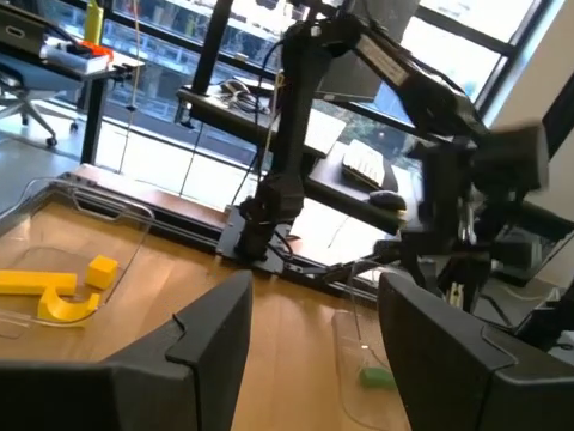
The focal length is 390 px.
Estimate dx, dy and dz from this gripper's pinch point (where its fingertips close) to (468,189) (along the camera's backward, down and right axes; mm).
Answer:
(-352, -51, 207)

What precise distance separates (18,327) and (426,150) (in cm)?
53.4

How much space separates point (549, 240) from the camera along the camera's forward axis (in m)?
3.368

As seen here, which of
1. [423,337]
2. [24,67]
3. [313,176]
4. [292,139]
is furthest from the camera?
[24,67]

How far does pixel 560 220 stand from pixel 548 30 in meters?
1.513

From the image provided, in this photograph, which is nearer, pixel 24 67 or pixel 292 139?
pixel 292 139

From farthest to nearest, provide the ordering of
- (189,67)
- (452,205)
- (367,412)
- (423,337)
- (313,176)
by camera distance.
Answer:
(189,67) > (313,176) > (367,412) > (452,205) > (423,337)

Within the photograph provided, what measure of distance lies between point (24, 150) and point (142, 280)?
257.6 centimetres

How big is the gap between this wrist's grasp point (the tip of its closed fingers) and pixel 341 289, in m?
0.655

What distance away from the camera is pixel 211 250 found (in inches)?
28.10

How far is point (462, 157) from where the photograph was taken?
0.457 m

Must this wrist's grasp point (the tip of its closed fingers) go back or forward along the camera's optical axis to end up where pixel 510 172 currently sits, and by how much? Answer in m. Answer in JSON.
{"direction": "forward", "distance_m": 0.326}

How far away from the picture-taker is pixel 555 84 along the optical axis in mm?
3035

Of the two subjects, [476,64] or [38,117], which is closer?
[38,117]

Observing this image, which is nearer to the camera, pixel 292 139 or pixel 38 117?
pixel 292 139

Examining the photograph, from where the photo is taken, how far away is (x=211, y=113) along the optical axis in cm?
111.5

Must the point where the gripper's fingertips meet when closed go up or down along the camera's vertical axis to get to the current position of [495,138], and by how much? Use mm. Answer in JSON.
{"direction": "up", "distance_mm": 110}

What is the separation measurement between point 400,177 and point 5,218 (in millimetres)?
1201

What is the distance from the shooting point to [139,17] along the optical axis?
308.6 cm

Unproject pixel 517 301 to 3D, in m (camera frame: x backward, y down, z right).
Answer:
(-3.266, 0.720, 1.934)

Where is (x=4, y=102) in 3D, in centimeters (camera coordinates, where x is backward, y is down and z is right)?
(-270.7, -81.4, -203.6)

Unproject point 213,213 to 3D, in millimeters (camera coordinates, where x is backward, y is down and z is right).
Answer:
(-818, -4, -157)

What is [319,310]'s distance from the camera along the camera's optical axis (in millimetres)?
695

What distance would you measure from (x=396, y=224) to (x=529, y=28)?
10.289 ft

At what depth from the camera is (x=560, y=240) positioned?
3.360m

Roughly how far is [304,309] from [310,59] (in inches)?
16.24

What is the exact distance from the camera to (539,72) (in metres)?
3.048
